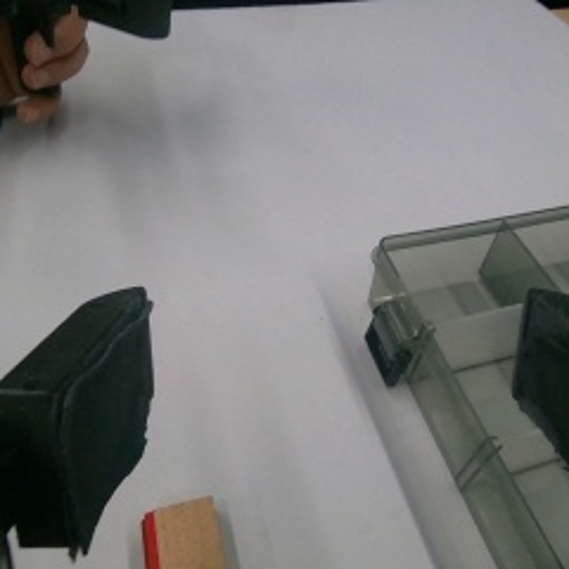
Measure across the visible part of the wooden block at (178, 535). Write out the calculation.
Actual span ~ 2.5 cm
Endpoints: (143, 538), (218, 532)
Apparent span = sqrt((218 - 143)**2 + (538 - 532)**2) = 75 px
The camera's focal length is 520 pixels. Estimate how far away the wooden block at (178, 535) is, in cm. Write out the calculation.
Depth = focal length * actual span / apparent span = 520 * 2.5 / 75 = 17.3 cm
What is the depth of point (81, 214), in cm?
28.6
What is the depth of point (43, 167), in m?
0.31
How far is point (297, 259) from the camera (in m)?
0.27
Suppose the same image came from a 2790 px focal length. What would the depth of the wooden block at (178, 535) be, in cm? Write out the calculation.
Depth = focal length * actual span / apparent span = 2790 * 2.5 / 75 = 93.0 cm
